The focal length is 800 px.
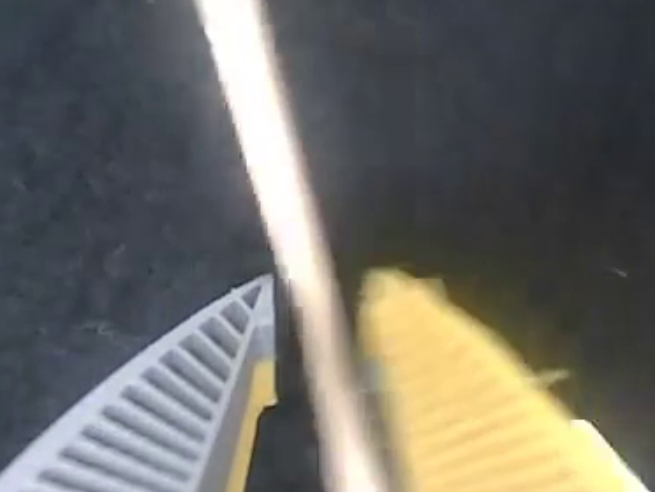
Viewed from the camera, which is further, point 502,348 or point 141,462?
point 502,348

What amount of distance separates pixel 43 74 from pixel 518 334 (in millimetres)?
75

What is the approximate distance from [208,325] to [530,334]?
0.05 metres

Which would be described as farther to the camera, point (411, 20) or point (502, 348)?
point (502, 348)

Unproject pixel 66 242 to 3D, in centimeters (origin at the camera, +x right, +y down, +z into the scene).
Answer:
(-3.5, -0.1, 11.1)

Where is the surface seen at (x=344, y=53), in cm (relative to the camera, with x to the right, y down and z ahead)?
(0.2, -2.5, 10.1)

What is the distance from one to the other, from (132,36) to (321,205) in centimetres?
3.3

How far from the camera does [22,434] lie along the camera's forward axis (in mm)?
123

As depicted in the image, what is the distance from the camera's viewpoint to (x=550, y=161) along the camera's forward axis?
10.9cm

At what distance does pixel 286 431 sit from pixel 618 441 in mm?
53

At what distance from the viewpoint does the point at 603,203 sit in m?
0.11

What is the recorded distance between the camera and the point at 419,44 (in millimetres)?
101

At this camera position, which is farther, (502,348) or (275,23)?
(502,348)

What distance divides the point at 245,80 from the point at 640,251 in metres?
0.06

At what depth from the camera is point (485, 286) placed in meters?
0.12

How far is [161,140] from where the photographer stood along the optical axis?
10.5 centimetres

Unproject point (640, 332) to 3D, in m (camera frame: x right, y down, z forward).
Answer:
(0.047, 0.013, 0.120)

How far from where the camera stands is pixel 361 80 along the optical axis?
103 millimetres

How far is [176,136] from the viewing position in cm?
10.5

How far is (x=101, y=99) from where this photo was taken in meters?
0.10
